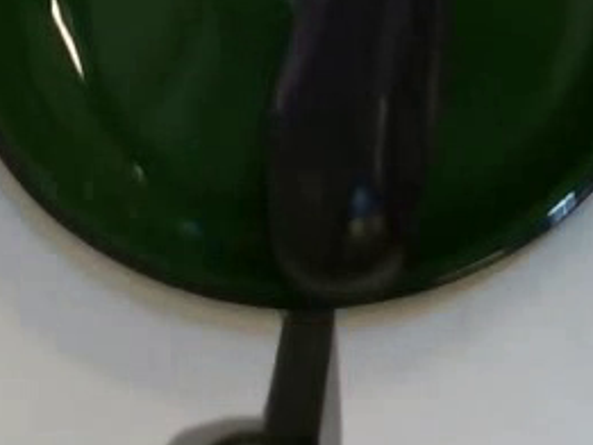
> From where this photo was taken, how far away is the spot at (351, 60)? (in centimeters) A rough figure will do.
That's 36 centimeters.
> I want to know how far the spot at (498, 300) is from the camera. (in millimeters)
Roughly 399 millimeters from the viewpoint.
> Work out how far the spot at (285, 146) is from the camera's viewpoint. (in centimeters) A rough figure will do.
About 36 centimeters.
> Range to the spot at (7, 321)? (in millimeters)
Looks like 415 millimeters.
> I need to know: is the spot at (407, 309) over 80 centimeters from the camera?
no
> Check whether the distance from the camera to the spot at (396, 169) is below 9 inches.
no
